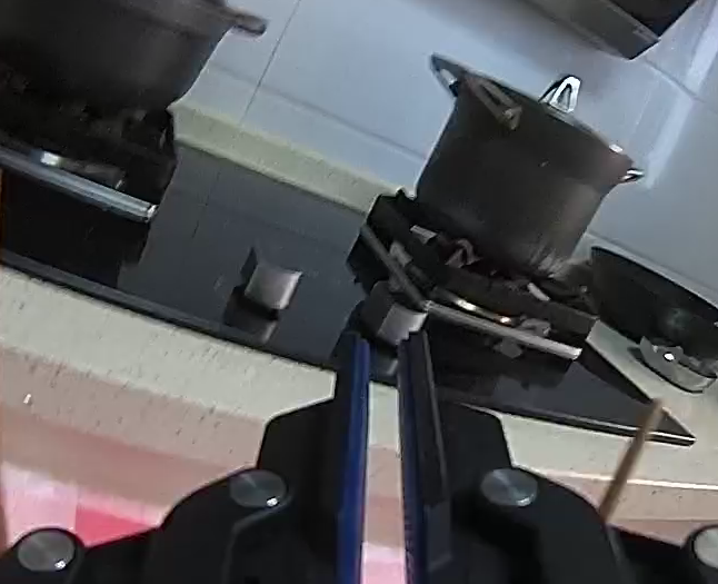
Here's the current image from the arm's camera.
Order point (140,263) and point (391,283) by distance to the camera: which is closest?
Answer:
Point (140,263), it seems.
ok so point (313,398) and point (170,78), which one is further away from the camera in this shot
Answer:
Point (170,78) is more distant.
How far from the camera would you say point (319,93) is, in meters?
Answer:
Estimated at 0.898 metres.
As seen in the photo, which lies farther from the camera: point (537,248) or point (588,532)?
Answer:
Point (537,248) is farther.
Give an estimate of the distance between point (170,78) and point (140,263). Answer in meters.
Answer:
Estimated: 0.176 metres.
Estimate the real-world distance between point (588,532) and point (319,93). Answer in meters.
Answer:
0.877 metres
